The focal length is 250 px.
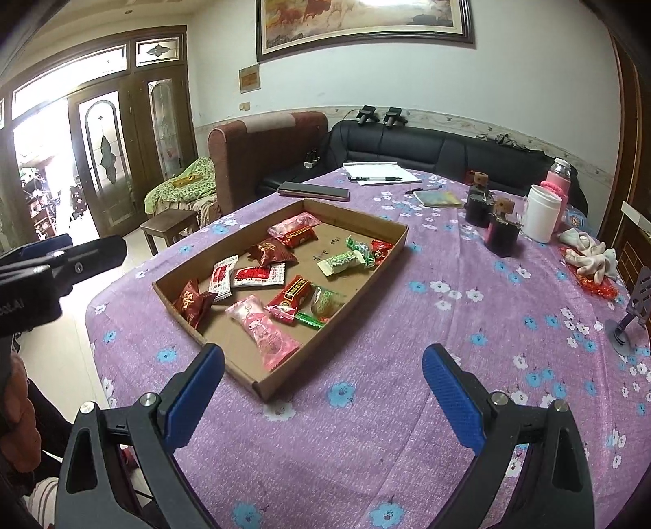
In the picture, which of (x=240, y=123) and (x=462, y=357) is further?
(x=240, y=123)

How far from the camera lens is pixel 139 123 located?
1.946m

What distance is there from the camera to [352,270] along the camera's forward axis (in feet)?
1.068

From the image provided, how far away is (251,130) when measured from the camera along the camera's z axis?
49.43 inches

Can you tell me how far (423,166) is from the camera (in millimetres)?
1349

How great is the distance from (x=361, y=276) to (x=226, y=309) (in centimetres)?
17.1

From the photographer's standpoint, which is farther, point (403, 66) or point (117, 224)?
point (117, 224)

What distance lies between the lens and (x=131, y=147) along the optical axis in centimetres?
199.9

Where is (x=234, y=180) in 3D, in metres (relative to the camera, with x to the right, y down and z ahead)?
(-0.528, -0.549, 1.335)

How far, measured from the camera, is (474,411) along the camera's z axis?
60mm

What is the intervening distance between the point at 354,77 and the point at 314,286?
76.36 inches

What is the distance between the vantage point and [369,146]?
1485 millimetres

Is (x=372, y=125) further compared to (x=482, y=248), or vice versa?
(x=372, y=125)

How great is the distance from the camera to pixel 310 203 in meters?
0.440

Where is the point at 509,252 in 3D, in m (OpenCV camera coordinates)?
(0.310, -0.036, 0.334)

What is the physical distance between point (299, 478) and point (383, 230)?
1.113 feet

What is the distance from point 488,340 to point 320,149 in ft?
5.863
